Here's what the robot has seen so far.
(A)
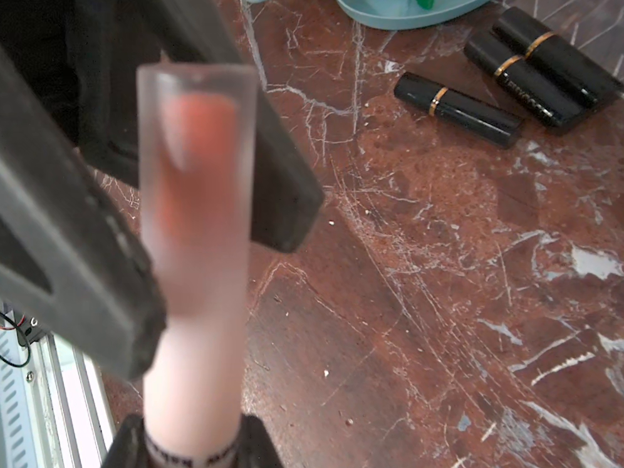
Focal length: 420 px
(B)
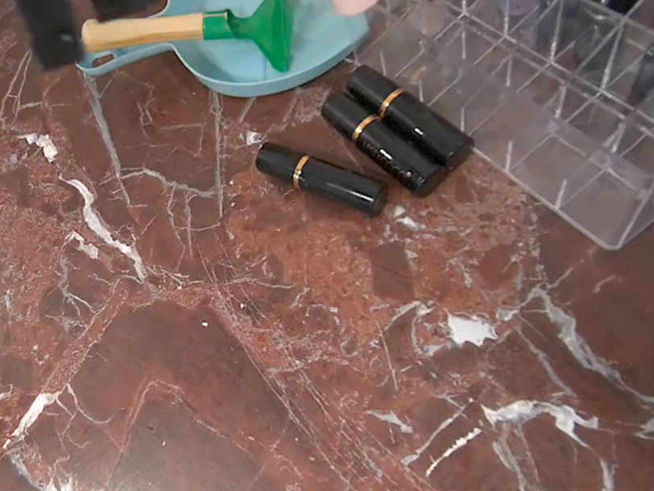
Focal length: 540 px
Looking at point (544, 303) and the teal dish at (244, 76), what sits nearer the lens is point (544, 303).
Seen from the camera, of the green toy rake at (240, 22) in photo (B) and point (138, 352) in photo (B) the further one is the green toy rake at (240, 22) in photo (B).
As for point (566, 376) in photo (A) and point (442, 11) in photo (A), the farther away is point (442, 11) in photo (A).
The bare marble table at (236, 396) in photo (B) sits 12.3 inches from the camera.
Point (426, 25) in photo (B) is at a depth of 14.0 inches.
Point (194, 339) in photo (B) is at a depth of 13.0 inches.
